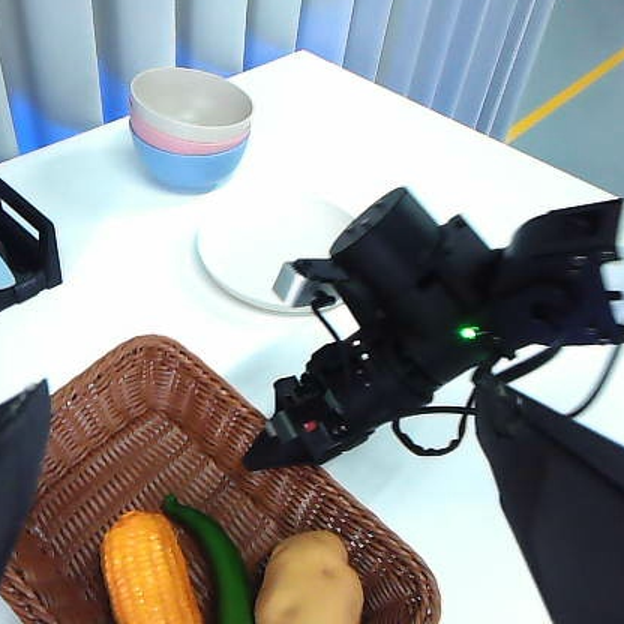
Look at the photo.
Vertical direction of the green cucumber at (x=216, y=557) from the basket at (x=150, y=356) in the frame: down
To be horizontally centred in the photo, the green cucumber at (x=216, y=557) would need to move right.
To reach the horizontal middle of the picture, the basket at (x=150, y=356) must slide right.
